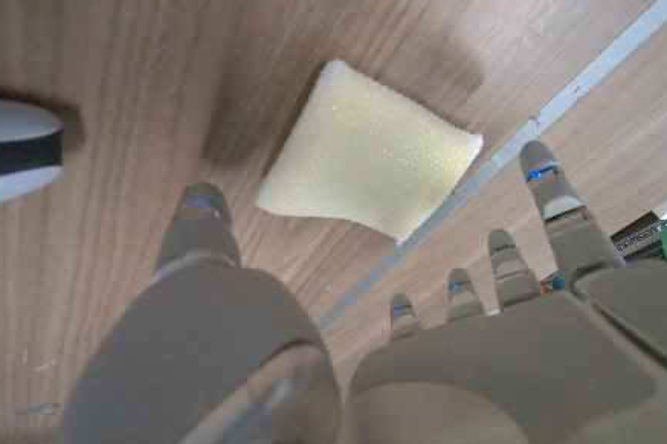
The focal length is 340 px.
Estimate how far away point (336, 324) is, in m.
0.36
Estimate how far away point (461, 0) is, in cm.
13.9
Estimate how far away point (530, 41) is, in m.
0.16
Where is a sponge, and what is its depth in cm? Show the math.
Position in the image: (374, 159)
Edge pixels: (343, 218), (407, 97)
Size in pixels = sqrt((407 - 343)^2 + (218 - 97)^2) = 137 px
Physical size ≈ 6.6 cm
Distance = focal length * physical size / size in pixels = 340 * 6.6 / 137 = 16.4 cm
